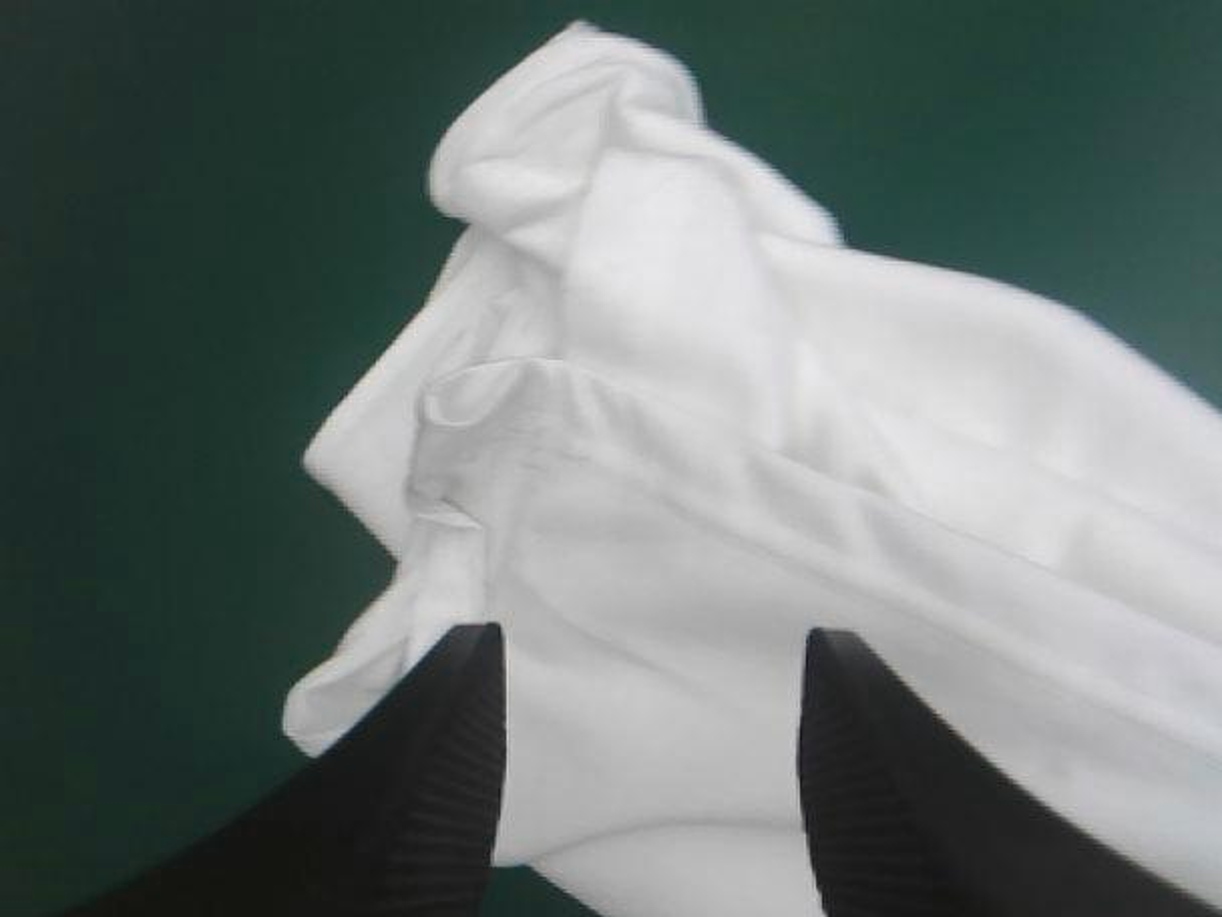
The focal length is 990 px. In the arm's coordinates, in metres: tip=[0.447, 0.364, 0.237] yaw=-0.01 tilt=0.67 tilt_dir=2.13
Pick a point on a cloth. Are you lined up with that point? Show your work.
Cloth: pixel (672, 431)
Spot straight below the gripper: (858, 665)
Gap right in the picture ≈ -0.045 m
Gap up in the picture ≈ 0.059 m
Picture right, in the arm's axes = (cos(yaw), sin(yaw)) = (cos(-0.01), sin(-0.01)) = (1.000, -0.010)
Picture up, in the arm's axes = (-sin(yaw), cos(yaw)) = (0.010, 1.000)
Move = gap right · picture right + gap up · picture up = -0.045 · (1.000, -0.010) + 0.059 · (0.010, 1.000) = (-0.044, 0.059) m
Goal = tip + move = (0.447, 0.364) + (-0.044, 0.059) = (0.403, 0.423) m
Length of the move = √((-0.044)² + 0.059²) = 0.074 m
Lined up (within 0.02 m)? 0.074 ≥ 0.02, so no
